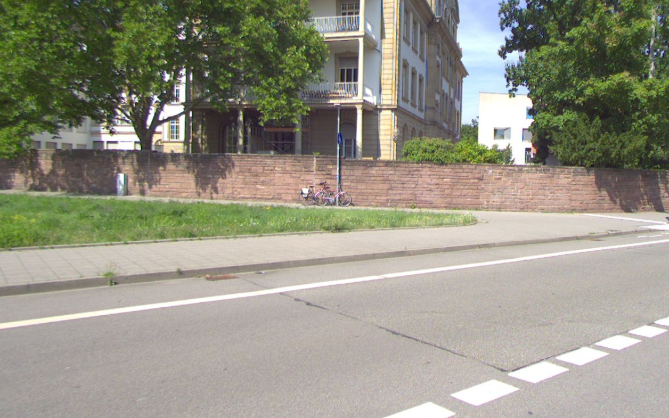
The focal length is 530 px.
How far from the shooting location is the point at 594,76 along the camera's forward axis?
3124 centimetres

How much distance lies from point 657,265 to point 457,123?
5981cm

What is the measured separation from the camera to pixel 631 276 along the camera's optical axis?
8.71 m

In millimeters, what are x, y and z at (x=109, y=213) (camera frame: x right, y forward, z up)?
(-6352, 15740, -107)

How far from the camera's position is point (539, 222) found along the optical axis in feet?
61.4

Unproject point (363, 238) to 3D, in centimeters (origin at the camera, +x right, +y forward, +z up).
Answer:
(72, 1268, -69)

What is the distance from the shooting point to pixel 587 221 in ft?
65.1

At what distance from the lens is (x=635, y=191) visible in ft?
90.4

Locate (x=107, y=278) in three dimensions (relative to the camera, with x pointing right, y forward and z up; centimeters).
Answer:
(-329, 813, -97)

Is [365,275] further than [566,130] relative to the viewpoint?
No

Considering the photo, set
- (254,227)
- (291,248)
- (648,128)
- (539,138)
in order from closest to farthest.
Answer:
(291,248) → (254,227) → (648,128) → (539,138)

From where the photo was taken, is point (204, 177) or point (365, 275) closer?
point (365, 275)

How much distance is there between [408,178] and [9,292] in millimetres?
19324

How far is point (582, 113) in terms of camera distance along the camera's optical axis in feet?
88.1

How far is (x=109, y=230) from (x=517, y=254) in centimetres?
925

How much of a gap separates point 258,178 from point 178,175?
452 centimetres

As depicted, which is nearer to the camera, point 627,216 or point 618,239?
point 618,239

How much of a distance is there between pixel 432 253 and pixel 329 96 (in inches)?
1116

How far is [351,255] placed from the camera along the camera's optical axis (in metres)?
10.6

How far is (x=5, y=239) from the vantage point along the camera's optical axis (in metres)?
10.1

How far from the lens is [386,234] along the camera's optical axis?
13.8m

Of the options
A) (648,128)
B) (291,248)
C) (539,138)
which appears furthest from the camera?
(539,138)

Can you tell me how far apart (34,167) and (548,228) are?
28.6m
